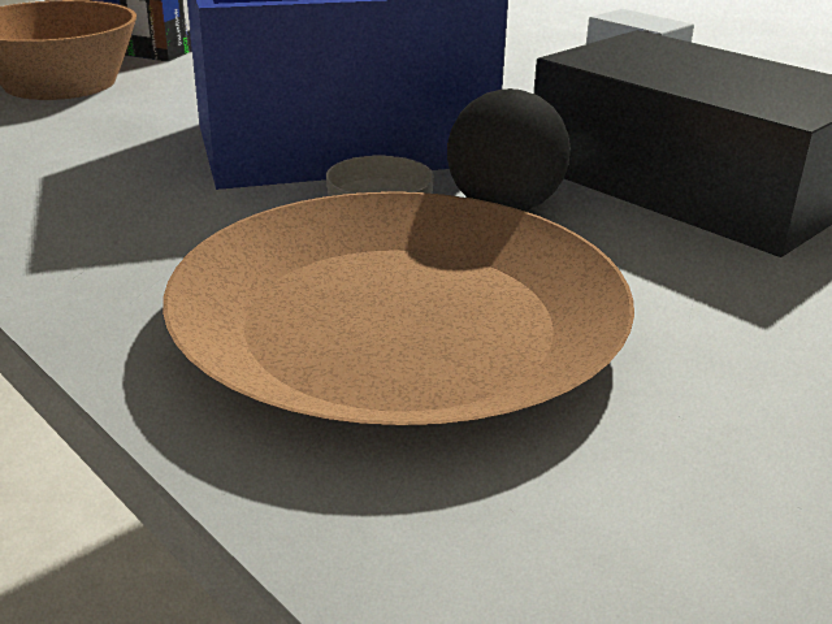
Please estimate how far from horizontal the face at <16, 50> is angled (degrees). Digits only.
67
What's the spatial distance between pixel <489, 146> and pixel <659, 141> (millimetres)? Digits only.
99
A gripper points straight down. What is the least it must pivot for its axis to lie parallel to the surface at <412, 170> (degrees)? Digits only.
5
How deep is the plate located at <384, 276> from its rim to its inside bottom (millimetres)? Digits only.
18
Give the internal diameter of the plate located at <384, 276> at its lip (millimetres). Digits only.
197
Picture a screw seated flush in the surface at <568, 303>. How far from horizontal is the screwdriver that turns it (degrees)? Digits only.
61
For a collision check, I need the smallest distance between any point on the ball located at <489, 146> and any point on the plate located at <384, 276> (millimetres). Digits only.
8
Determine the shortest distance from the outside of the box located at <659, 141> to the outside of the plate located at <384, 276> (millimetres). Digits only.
89
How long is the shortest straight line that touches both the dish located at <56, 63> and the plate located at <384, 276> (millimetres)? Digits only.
268
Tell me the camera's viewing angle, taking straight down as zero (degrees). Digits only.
59
